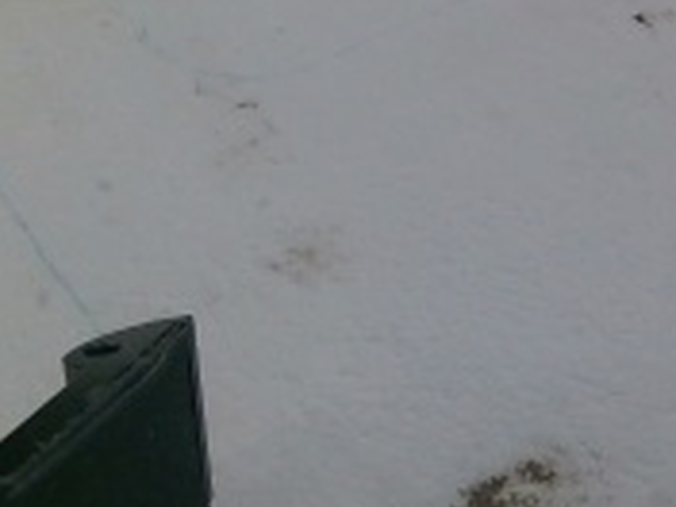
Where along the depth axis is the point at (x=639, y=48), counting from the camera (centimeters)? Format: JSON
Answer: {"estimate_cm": 23.2}
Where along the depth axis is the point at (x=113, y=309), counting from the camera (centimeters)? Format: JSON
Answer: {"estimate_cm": 18.1}
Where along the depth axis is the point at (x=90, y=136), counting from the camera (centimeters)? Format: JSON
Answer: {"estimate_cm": 22.0}
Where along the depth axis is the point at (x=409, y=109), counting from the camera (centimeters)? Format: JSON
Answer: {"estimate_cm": 22.0}
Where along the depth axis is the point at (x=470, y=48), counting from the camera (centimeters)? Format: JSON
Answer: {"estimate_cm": 23.7}
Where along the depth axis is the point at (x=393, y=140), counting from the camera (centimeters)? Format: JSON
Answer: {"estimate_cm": 21.2}
